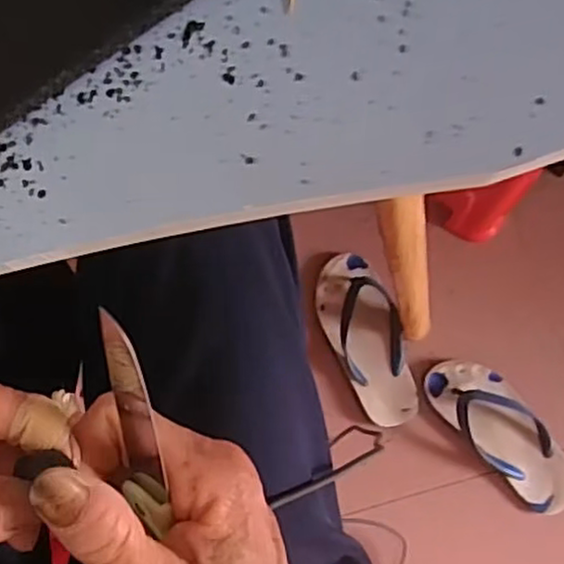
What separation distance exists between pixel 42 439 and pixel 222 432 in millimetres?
189

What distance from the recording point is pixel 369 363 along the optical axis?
96.9 centimetres

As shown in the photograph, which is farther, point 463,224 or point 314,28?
point 463,224

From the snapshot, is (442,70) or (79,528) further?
(442,70)

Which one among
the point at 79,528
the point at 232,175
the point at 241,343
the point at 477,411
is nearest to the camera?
the point at 79,528

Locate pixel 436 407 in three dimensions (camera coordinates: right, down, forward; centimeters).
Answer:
(20.2, 17.4, 96.3)

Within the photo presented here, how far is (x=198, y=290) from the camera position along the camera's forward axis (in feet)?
1.28

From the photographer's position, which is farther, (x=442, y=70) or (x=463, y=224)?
(x=463, y=224)

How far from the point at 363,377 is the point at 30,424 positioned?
0.79 metres

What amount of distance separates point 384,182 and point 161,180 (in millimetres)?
84

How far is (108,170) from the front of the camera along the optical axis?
0.27 m

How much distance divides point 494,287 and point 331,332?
0.27 meters

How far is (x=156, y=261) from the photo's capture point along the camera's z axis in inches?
15.65

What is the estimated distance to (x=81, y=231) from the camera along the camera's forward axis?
0.27 m

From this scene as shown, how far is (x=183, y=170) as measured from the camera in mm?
274

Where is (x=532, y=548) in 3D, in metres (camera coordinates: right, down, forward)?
(0.338, 0.371, 0.978)

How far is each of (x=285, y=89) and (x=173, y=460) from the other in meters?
0.15

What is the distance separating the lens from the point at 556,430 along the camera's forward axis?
1.02 m

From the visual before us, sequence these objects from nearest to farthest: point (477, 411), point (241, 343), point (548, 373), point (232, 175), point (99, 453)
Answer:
point (99, 453), point (232, 175), point (241, 343), point (477, 411), point (548, 373)

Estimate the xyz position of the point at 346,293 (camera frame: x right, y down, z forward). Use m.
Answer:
(0.082, 0.021, 0.980)

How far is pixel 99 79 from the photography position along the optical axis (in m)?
0.28

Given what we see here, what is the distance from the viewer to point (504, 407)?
3.153 ft

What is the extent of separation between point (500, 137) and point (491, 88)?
2.0 cm
